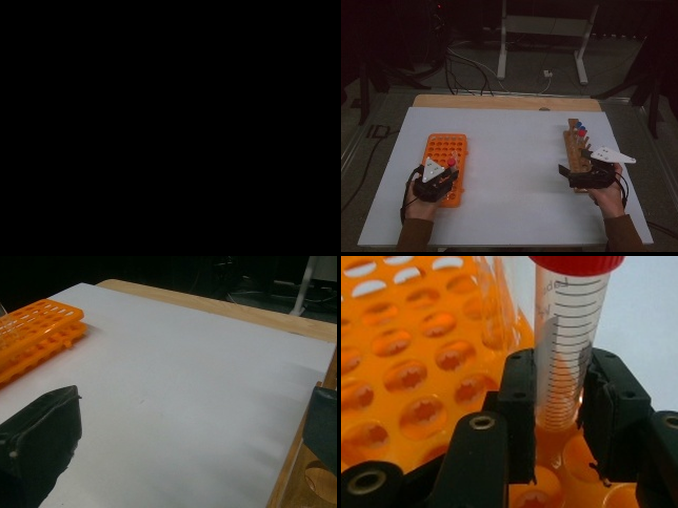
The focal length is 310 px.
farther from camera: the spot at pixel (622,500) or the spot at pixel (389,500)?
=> I'd go with the spot at pixel (622,500).
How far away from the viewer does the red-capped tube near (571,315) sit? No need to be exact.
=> Approximately 6cm.
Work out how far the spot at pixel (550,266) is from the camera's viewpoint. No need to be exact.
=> About 5cm.
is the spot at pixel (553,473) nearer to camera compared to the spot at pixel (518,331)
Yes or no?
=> yes
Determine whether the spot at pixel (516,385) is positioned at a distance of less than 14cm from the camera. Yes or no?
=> yes
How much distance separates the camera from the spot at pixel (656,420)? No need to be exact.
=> That's 7cm.
